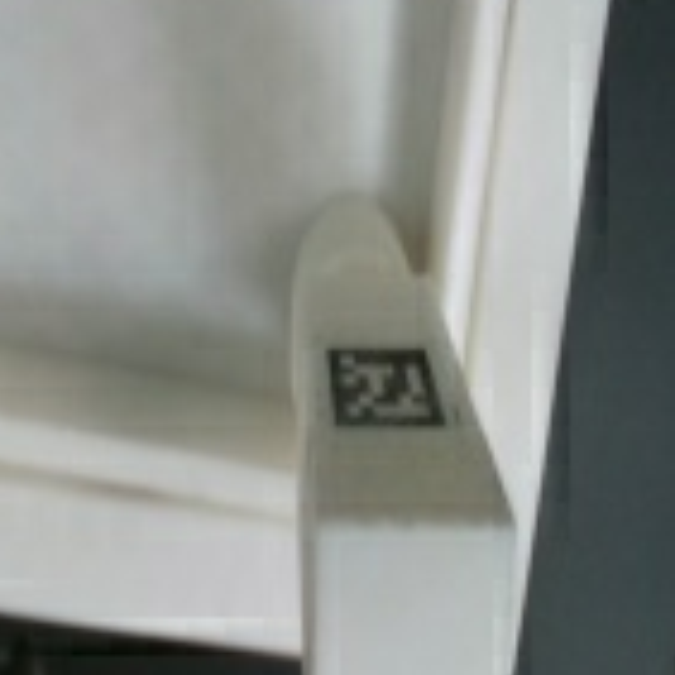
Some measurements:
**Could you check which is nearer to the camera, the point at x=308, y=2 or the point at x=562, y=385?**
It's the point at x=308, y=2.

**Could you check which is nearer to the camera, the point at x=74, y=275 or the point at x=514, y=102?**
It's the point at x=514, y=102.

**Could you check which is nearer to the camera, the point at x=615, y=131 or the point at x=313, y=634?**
It's the point at x=313, y=634.

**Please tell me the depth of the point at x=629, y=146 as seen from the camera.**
20.4cm.

